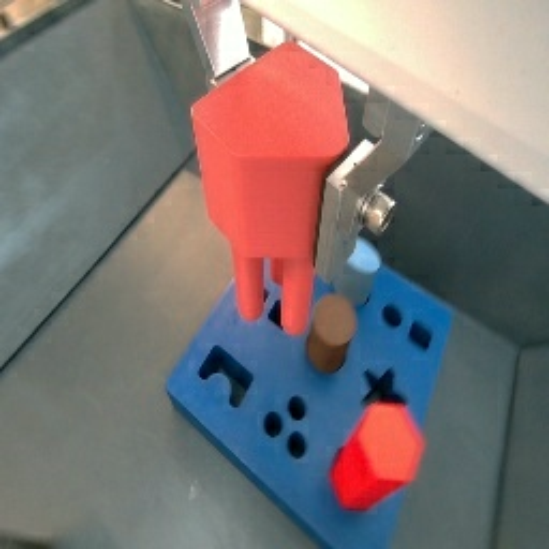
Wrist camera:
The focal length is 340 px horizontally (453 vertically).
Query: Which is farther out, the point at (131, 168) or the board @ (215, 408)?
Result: That would be the point at (131, 168).
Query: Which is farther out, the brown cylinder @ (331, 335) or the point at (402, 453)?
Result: That would be the brown cylinder @ (331, 335).
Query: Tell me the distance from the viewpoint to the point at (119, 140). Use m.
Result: 0.47 meters from the camera.
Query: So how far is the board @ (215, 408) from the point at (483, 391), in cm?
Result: Close to 31 centimeters.
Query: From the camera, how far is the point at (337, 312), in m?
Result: That's 0.32 meters.
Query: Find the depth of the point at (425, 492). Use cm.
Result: 34 centimeters from the camera.
